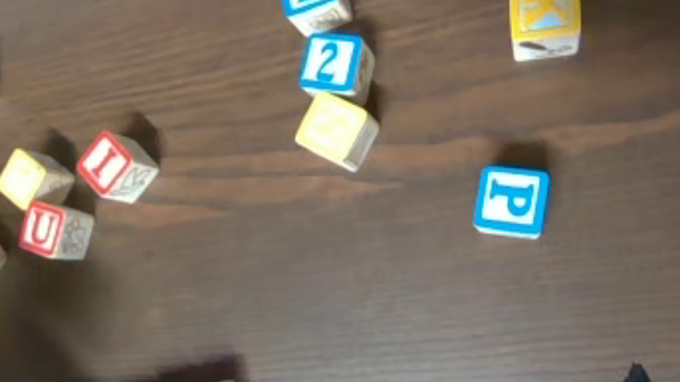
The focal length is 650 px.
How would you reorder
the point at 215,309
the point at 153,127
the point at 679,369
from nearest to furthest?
the point at 679,369, the point at 215,309, the point at 153,127

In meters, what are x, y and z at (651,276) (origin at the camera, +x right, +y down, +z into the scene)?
(0.145, 0.041, 0.314)

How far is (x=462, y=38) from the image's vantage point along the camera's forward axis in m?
0.356

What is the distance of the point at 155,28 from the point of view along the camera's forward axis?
41.4 centimetres

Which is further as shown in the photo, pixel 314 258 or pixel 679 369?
pixel 314 258

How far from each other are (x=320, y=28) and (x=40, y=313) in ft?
0.849

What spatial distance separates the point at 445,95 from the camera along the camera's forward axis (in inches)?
13.95

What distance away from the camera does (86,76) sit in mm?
425

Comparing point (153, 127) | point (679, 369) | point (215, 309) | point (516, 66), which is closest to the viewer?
point (679, 369)

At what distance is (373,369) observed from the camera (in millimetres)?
343

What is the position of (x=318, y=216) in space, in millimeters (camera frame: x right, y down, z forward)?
(-13, 15, 364)

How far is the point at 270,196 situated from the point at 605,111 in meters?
0.180

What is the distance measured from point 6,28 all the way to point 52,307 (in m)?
0.206

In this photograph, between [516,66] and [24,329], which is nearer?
[516,66]

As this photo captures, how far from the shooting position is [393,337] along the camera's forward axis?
342 millimetres

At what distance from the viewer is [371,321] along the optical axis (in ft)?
1.139

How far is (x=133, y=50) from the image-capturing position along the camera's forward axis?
0.416m

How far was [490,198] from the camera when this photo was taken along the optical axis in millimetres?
310

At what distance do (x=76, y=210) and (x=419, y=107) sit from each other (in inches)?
8.54

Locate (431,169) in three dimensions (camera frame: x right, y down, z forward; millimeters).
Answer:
(48, -11, 350)

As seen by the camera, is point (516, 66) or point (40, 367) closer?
point (516, 66)

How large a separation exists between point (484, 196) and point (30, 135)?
0.309 metres

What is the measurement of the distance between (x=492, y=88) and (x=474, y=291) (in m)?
0.106
